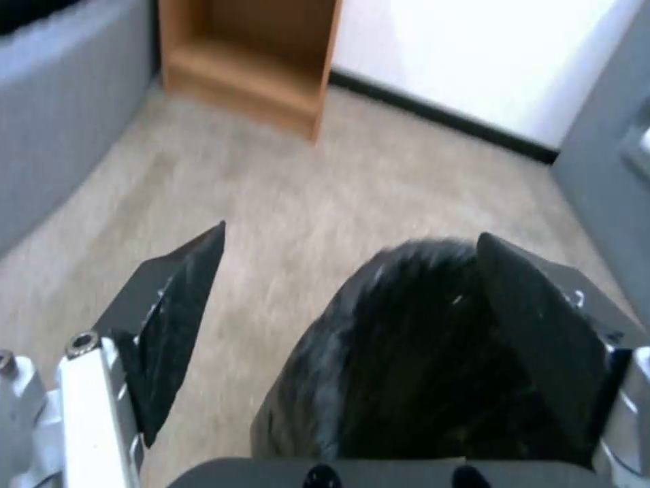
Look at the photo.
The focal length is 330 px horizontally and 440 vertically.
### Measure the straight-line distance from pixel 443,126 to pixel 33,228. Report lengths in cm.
~109.2 centimeters

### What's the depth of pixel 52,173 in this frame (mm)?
518 millimeters, roughly.

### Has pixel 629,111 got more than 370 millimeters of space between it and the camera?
yep

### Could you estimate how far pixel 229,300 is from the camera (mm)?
Maybe 521 millimeters.

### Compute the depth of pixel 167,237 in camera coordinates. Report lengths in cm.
That's 56.4 centimeters.

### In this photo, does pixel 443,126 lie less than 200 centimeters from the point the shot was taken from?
yep

